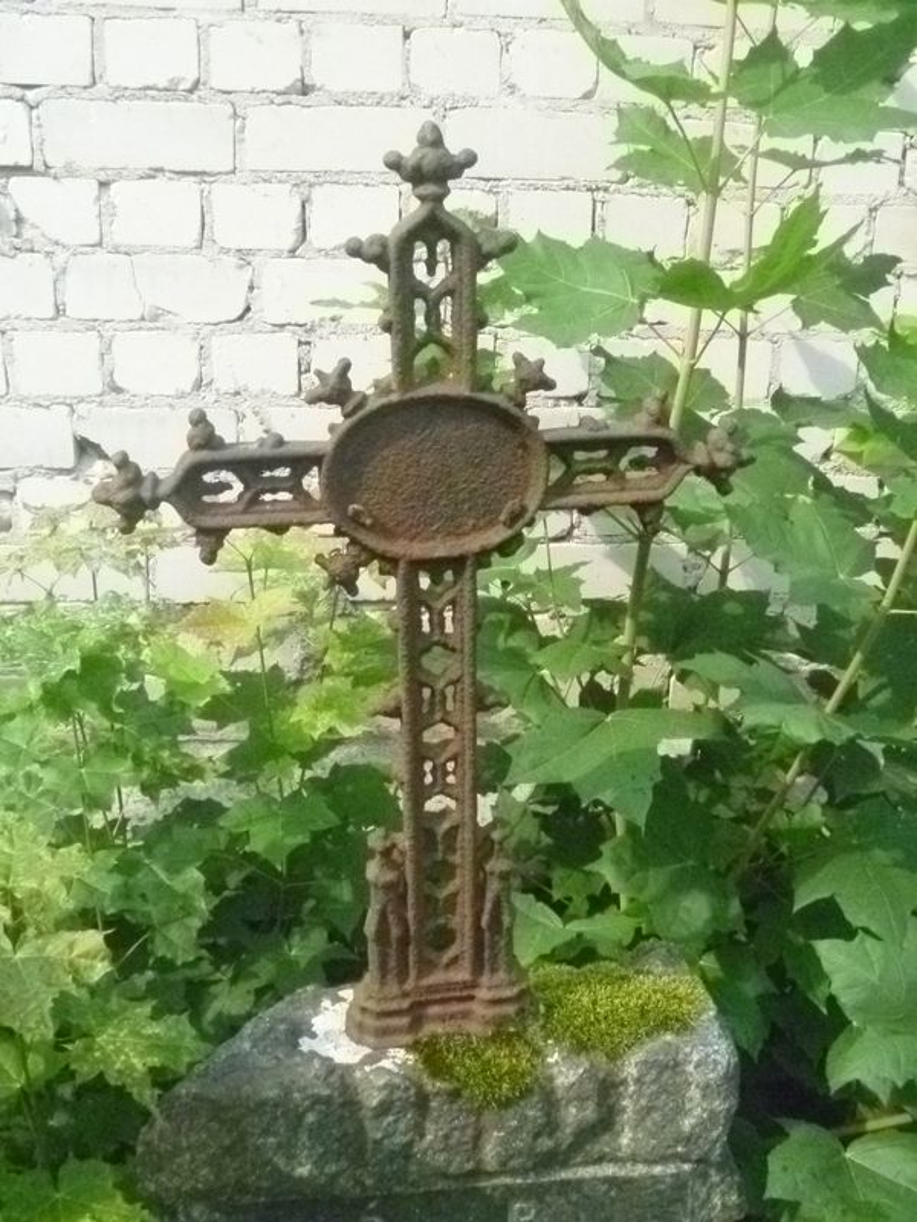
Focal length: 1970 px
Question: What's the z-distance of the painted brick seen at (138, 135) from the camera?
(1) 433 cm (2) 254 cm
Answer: (2)

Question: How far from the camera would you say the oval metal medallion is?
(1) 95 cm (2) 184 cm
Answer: (2)

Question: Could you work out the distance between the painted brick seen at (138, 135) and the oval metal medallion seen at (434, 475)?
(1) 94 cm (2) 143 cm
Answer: (1)

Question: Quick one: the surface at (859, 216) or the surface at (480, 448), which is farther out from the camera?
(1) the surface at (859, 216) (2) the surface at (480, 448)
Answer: (1)

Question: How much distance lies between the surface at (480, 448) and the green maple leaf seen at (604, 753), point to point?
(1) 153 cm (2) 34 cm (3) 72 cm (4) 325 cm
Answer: (2)

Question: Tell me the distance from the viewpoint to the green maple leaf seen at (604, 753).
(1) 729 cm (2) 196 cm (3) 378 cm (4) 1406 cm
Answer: (2)

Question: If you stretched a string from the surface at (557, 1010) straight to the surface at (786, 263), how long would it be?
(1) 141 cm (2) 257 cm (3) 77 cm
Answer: (3)

